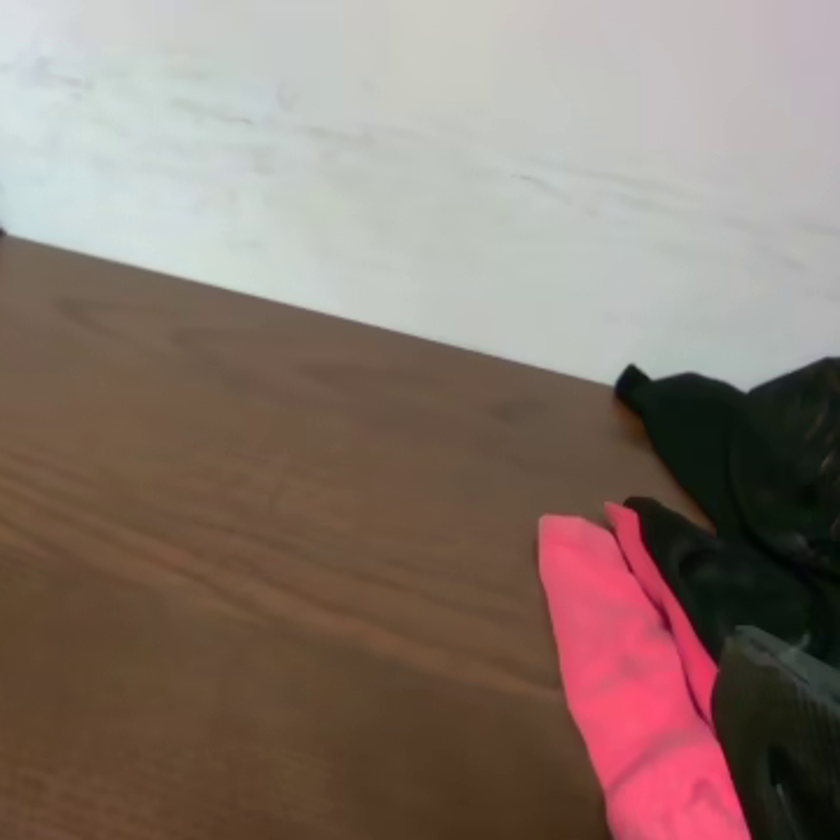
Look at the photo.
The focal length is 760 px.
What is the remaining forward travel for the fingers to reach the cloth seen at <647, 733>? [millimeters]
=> approximately 151 mm
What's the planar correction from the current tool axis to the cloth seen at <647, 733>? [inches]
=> right by 4.9 in, then down by 6.7 in
